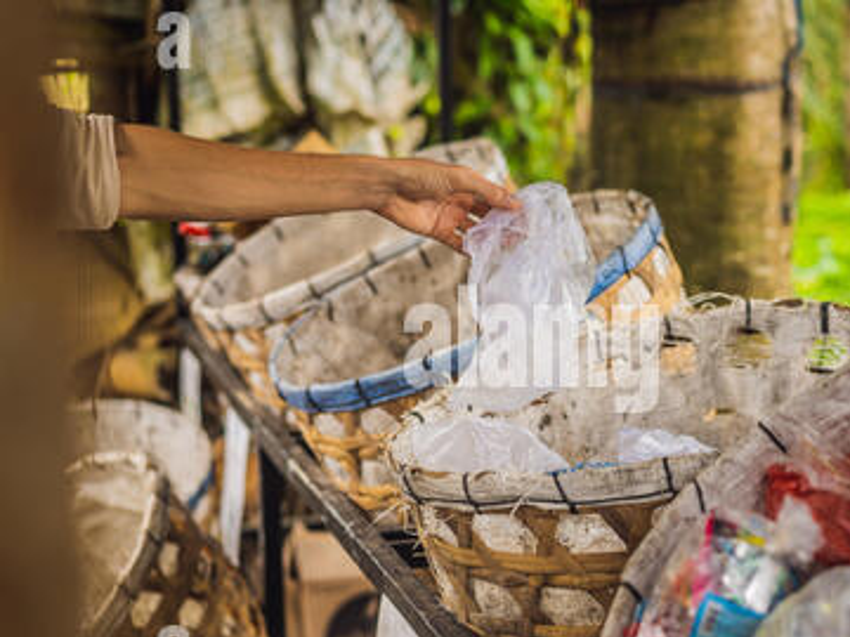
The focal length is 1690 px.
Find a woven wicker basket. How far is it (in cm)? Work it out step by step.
Location: (600, 503)
Edge pixels: (449, 607), (827, 305)
Size in the image = √((827 - 449)² + (607 - 305)²) = 484 px
Physical size ≈ 46.9 cm
Distance = focal length · physical size / size in the image = 1690 · 46.9 / 484 = 163.8 cm
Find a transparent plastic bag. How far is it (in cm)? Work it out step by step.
Location: (525, 300)
Edge pixels: (506, 411), (546, 185)
Size in the image = √((546 - 506)² + (411 - 185)²) = 230 px
Physical size ≈ 26.6 cm
Distance = focal length · physical size / size in the image = 1690 · 26.6 / 230 = 195.5 cm
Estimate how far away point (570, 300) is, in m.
1.953
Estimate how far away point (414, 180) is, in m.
1.994
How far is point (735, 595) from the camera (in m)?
1.379
